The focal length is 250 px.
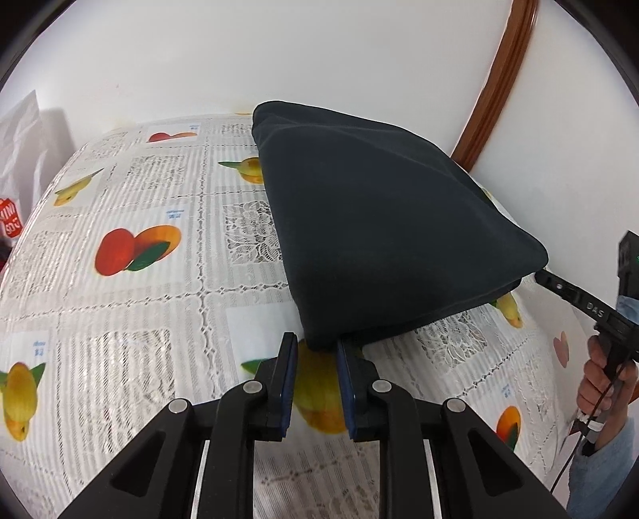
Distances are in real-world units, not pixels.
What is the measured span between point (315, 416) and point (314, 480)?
40 mm

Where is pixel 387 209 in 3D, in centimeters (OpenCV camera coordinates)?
(5.0, -4.5, 16.0)

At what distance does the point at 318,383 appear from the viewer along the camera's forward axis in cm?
13.9

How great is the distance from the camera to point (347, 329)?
0.385ft

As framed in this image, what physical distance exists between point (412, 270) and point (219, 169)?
0.797 feet

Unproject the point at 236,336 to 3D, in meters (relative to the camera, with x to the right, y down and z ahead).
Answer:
(-0.050, 0.039, 0.146)

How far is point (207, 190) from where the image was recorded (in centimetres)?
22.9

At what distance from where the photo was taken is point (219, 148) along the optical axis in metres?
0.292

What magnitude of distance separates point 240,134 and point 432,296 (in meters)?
0.362

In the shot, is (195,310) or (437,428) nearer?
(437,428)

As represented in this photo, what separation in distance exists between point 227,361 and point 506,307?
0.972ft

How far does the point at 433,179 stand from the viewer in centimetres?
19.5

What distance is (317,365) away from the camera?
0.146m

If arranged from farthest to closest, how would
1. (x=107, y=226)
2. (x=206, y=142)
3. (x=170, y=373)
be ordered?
1. (x=206, y=142)
2. (x=107, y=226)
3. (x=170, y=373)

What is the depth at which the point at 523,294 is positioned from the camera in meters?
0.255

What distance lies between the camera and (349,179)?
17.3 centimetres

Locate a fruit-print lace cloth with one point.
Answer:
(140, 288)

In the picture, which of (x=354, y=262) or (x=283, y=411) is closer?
(x=283, y=411)

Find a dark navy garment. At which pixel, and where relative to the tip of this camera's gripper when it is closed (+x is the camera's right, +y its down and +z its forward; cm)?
[383,224], offset (4.4, -6.7, 2.1)
